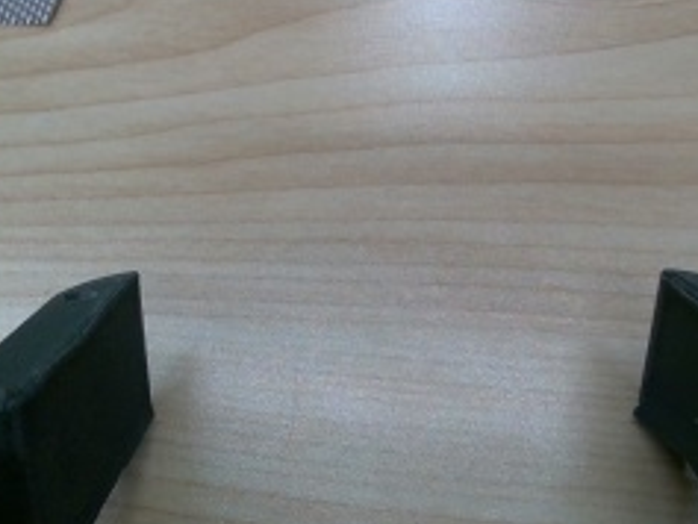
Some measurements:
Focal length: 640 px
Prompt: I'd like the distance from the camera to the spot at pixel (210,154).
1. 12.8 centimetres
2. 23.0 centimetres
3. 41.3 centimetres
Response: 1. 12.8 centimetres

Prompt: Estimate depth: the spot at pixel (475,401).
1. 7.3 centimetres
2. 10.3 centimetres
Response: 2. 10.3 centimetres

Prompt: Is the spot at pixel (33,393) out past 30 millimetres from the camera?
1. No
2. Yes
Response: 2. Yes

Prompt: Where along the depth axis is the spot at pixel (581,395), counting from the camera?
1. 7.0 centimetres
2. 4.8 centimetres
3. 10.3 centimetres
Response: 3. 10.3 centimetres

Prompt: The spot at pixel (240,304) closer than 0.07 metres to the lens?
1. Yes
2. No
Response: 2. No

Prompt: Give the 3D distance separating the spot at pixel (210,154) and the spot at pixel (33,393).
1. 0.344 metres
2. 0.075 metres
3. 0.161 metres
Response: 2. 0.075 metres

